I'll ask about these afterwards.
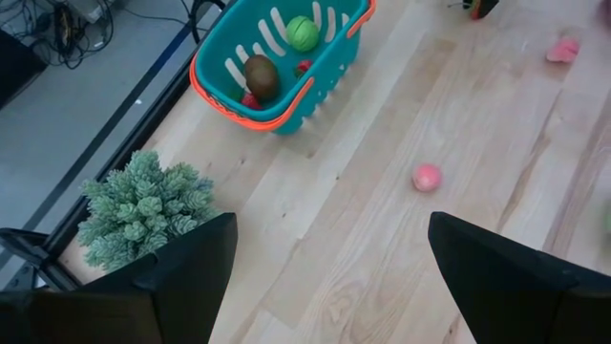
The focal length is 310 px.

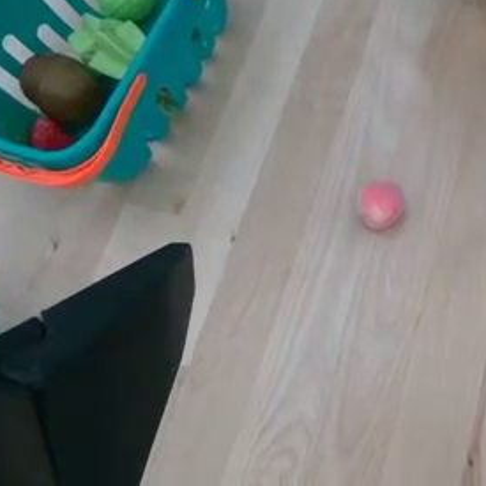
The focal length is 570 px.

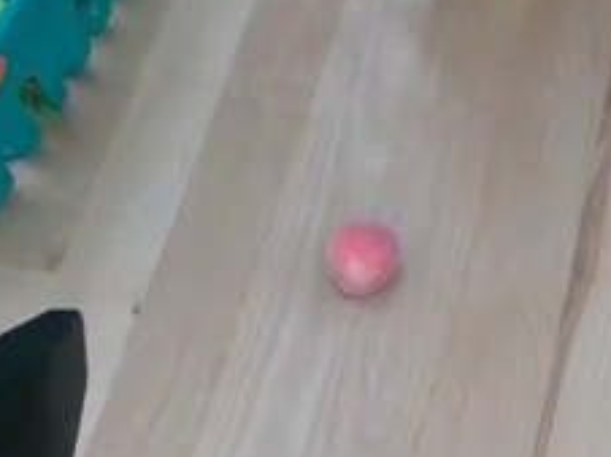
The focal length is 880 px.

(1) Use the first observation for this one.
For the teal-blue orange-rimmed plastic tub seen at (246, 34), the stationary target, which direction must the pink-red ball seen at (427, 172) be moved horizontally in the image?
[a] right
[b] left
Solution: b
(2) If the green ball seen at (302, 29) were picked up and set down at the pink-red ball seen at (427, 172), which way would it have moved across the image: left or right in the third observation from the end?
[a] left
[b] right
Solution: b
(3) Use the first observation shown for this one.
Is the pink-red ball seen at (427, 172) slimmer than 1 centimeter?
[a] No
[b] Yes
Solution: a
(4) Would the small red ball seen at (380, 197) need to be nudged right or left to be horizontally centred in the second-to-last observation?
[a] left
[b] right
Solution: a
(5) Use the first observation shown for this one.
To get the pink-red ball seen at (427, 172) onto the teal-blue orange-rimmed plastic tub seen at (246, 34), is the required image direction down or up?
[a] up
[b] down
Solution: a
